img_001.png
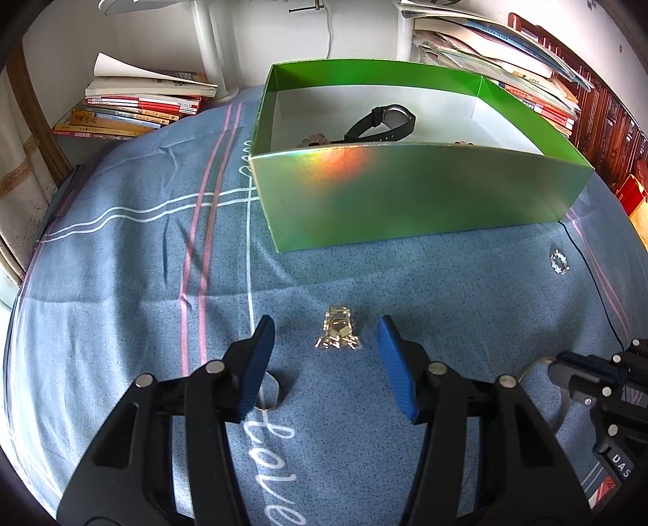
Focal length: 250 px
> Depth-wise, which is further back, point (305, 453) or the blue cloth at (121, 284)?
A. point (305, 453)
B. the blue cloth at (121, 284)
B
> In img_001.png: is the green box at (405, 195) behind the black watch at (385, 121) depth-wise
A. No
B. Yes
A
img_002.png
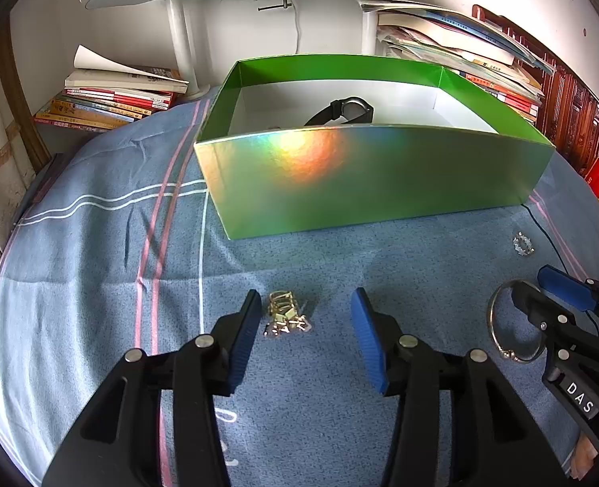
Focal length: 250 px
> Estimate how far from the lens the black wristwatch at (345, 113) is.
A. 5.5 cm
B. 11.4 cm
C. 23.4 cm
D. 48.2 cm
C
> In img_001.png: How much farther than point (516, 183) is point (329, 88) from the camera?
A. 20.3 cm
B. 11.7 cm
B
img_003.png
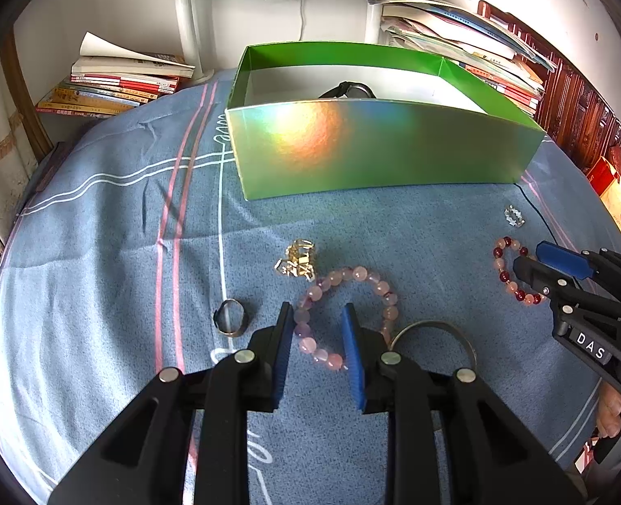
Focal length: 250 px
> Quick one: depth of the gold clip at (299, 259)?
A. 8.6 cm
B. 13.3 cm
B
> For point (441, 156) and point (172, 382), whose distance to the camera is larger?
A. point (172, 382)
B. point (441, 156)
B
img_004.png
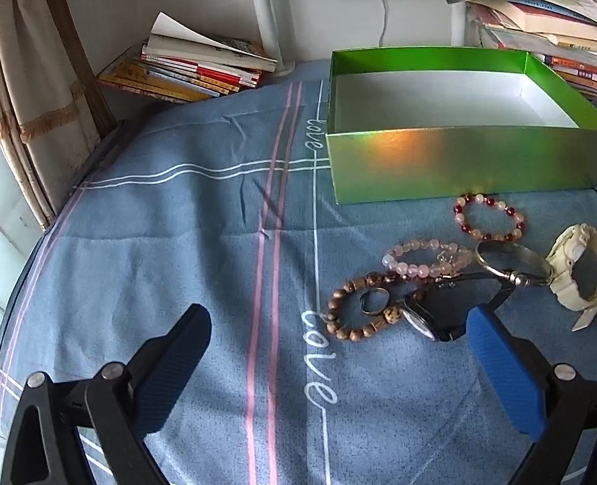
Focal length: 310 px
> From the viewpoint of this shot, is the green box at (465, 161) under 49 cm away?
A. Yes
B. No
A
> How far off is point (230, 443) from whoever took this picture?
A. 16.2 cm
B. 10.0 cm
A
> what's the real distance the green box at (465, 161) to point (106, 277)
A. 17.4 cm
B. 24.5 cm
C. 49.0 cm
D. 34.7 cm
D
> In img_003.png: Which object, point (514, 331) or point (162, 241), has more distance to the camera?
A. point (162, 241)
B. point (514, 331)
A
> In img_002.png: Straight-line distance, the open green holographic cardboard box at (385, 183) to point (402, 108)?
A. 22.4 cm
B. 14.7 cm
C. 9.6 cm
A
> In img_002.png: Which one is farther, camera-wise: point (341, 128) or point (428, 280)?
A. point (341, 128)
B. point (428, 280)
B
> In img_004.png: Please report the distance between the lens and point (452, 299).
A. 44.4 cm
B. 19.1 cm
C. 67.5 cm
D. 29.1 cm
B
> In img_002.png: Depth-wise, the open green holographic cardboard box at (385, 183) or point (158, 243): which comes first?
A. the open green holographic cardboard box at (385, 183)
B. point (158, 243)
A
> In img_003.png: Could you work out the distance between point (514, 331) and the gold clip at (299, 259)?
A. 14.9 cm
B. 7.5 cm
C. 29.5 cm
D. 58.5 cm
A
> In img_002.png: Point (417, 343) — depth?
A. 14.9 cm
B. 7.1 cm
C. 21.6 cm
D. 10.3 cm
B
